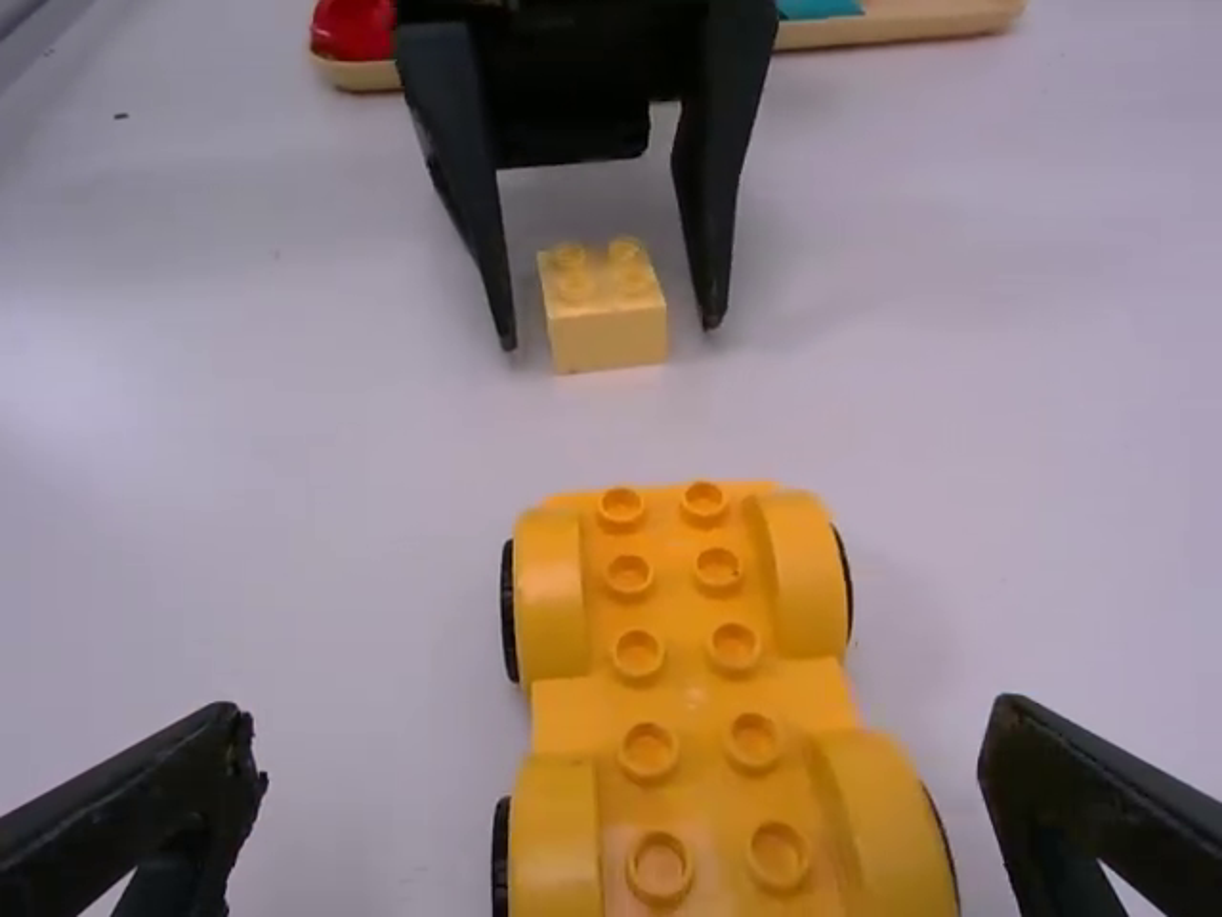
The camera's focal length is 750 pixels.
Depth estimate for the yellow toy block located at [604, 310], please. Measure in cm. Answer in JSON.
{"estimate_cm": 19.7}
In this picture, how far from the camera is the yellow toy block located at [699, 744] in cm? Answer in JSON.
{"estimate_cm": 11.4}
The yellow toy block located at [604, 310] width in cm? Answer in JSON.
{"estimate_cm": 3.1}
